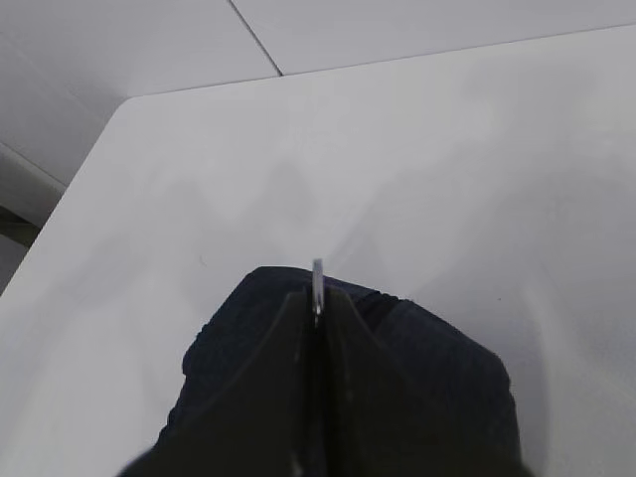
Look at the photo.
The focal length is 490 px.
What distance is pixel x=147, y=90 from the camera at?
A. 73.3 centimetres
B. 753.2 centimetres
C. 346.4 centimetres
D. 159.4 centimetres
A
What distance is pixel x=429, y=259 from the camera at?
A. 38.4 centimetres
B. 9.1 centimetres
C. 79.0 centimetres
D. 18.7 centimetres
A
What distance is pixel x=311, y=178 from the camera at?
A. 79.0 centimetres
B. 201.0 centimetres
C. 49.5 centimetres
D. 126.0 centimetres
C
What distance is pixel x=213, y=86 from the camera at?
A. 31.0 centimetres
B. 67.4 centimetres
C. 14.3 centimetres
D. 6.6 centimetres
B
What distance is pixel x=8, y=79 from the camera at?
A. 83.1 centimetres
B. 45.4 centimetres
A
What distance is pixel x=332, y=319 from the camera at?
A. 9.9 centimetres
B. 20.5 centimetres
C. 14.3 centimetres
A
